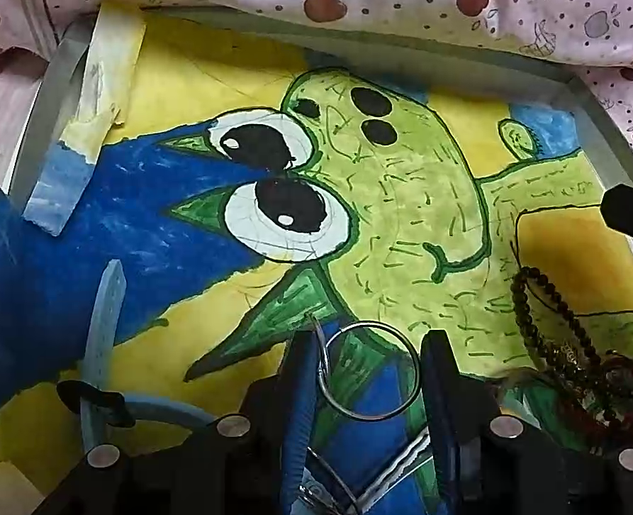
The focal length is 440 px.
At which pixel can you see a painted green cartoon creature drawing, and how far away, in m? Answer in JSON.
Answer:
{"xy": [406, 209], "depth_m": 0.202}

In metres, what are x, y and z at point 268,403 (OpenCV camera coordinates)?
(-0.011, 0.030, 0.088)

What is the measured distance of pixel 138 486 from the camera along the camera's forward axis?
6.8 cm

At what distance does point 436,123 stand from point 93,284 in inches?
7.86

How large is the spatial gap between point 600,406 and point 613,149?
19.3cm

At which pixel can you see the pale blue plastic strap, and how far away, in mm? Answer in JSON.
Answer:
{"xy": [105, 323], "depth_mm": 127}

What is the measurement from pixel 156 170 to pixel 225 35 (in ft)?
0.28

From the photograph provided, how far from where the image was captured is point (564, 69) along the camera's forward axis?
27.1 centimetres

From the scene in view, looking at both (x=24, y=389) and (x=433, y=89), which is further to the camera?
(x=433, y=89)

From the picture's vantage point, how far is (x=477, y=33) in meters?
0.17

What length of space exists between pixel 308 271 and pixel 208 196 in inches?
2.06

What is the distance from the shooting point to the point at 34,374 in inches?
4.32

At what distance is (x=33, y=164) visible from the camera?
136 millimetres

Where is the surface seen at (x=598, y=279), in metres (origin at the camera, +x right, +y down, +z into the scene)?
(0.162, 0.015, 0.213)

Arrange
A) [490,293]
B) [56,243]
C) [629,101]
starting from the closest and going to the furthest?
[56,243] < [490,293] < [629,101]

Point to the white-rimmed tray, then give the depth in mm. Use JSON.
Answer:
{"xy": [37, 124], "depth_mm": 141}

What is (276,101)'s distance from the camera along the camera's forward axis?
21.3 centimetres

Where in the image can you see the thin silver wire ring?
[371, 372]

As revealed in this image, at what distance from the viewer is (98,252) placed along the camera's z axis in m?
0.15

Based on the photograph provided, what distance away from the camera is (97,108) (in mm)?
169

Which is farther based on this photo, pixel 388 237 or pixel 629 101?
pixel 629 101
